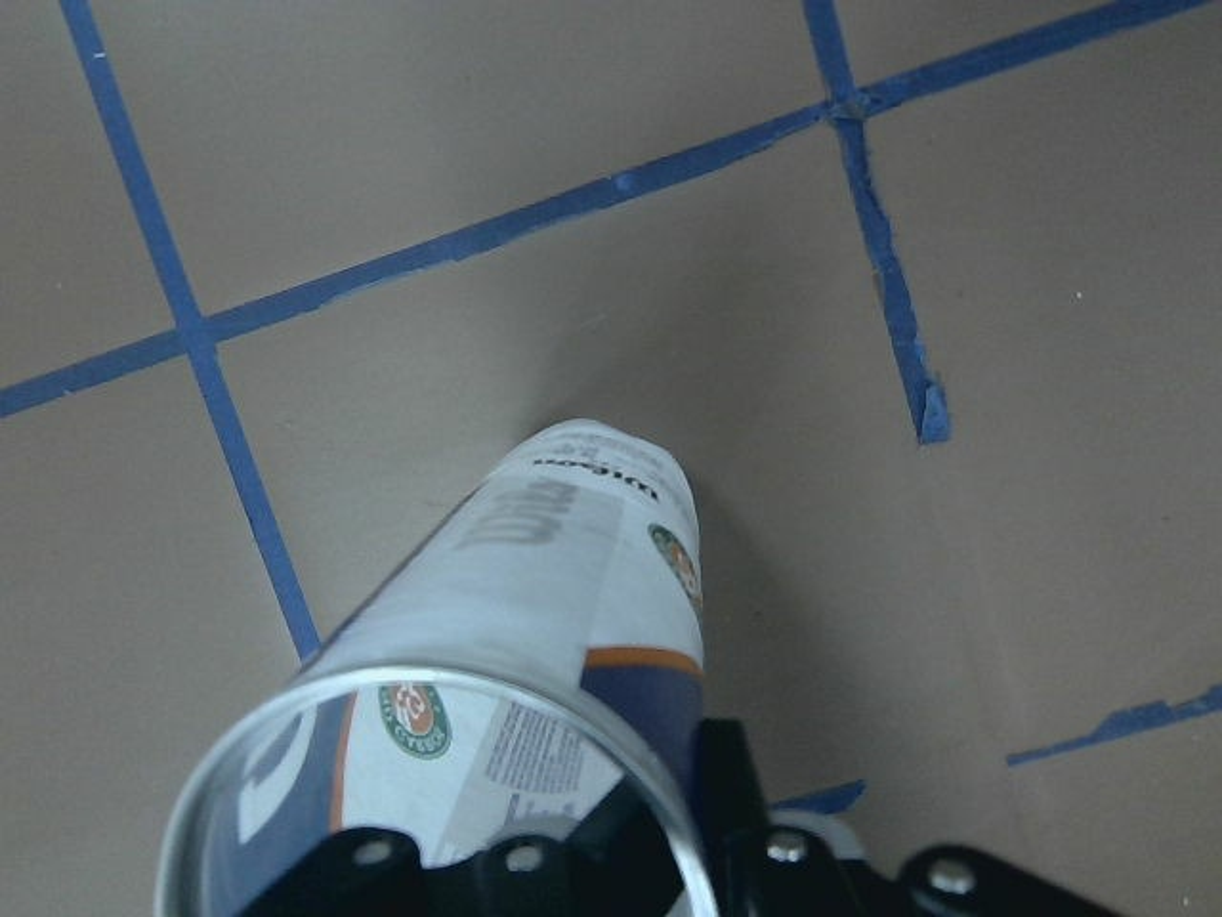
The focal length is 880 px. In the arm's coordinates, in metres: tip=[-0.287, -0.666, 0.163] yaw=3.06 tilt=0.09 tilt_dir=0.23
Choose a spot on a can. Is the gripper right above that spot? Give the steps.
Can: at (516, 677)
Spot straight below the gripper: (687, 558)
Gap right in the picture ≈ -0.025 m
Gap up in the picture ≈ 0.029 m, after correcting for the viewing angle (in raw pixels, the point is below the landing spot)
Picture right, in the arm's axes = (cos(yaw), sin(yaw)) = (cos(3.06), sin(3.06)) = (-0.997, 0.082)
Picture up, in the arm's axes = (-sin(yaw), cos(yaw)) = (-0.082, -0.997)
Move = gap right × picture right + gap up × picture up = -0.025 × (-0.997, 0.082) + 0.029 × (-0.082, -0.997) = (0.023, -0.031) m
Target = tip + move = (-0.287, -0.666) + (0.023, -0.031) = (-0.264, -0.697) m
Distance to move = √(0.023² + (-0.031)²) = 0.039 m
Lined up (within 0.02 m)? 0.039 ≥ 0.02, so no
